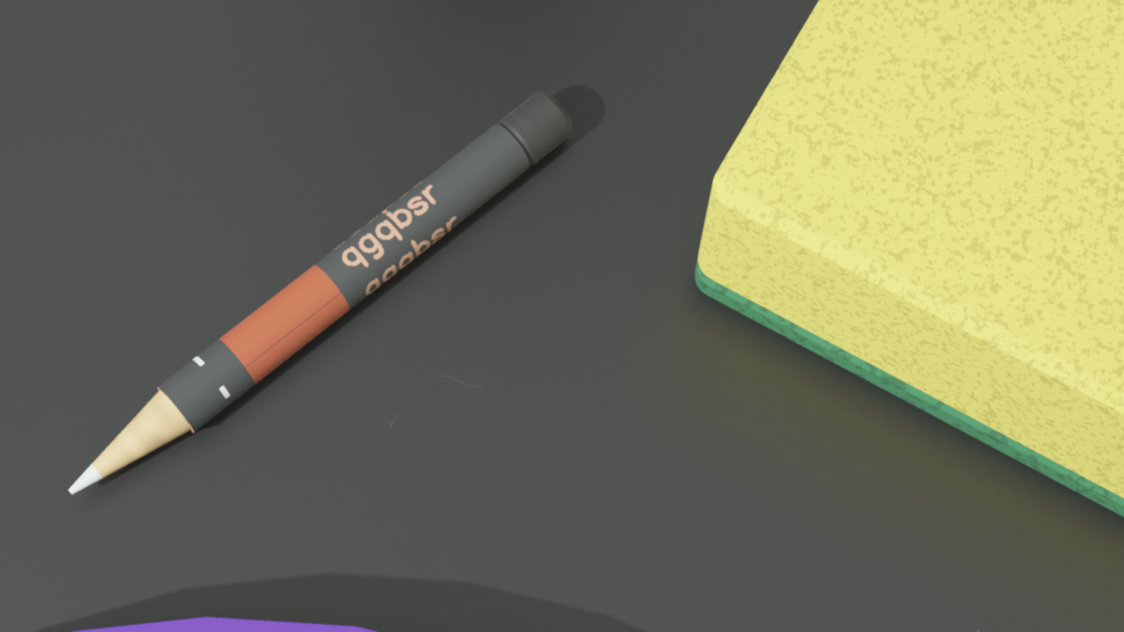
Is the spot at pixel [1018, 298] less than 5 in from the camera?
no

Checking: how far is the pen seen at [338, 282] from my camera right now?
13.0 in

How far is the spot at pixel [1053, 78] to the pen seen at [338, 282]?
4.3 in

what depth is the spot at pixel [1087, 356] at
11.6 in

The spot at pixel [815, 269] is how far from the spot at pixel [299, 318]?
3.1 in

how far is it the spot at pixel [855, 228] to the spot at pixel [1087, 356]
1.4 in

